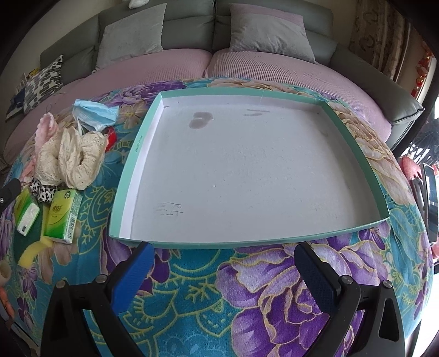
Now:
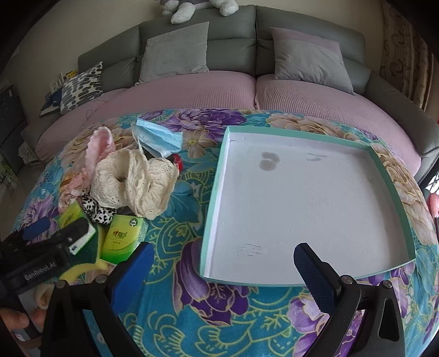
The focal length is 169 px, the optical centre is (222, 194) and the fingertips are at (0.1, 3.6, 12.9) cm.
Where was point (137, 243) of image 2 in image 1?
[70, 214]
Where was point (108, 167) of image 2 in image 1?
[50, 148]
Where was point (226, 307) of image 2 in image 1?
[147, 274]
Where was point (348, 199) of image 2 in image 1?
[294, 151]
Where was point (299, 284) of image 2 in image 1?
[229, 245]
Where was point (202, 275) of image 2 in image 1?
[114, 236]
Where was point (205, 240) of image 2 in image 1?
[119, 200]
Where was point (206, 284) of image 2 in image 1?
[128, 249]
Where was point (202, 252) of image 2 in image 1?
[113, 212]
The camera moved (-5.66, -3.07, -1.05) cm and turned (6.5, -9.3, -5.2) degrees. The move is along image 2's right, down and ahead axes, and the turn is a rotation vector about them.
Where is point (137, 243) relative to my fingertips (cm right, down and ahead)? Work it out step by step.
Match in image 1: (70, 214)
Lens distortion: too large to triangulate
Estimated depth ≈ 16.7 cm
Right of the camera ≈ -9.6 cm
Down from the camera ≈ 5.6 cm
Offset = (right, down, depth) - fingertips = (-9.6, 5.6, 16.7) - (0.1, 3.6, 12.9) = (-9.7, 2.0, 3.8) cm
Is that point where the fingertips would close? no
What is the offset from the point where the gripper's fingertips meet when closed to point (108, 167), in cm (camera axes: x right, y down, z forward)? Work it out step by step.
Match in image 1: (50, 148)
Lens distortion: too large to triangulate
Estimated depth ≈ 19.2 cm
Right of the camera ≈ -15.7 cm
Down from the camera ≈ -3.7 cm
Offset = (right, down, depth) - fingertips = (-15.7, -3.7, 19.2) - (0.1, 3.6, 12.9) = (-15.8, -7.3, 6.3) cm
Is that point where the fingertips would close? no
